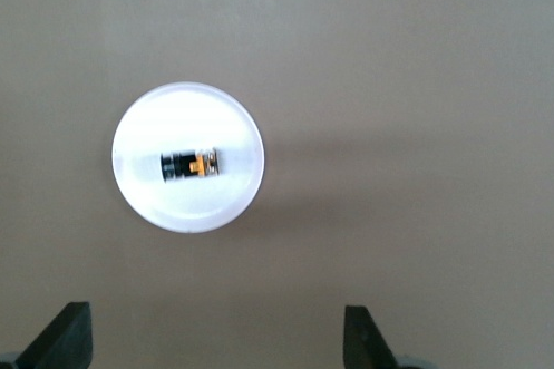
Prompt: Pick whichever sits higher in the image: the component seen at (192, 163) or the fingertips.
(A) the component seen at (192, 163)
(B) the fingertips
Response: (A)

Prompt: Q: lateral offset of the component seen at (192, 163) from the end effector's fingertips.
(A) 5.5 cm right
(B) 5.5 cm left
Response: (B)

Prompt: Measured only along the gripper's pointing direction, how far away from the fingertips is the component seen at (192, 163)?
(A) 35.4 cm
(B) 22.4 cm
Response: (A)

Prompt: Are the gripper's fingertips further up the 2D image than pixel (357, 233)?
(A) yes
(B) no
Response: (B)

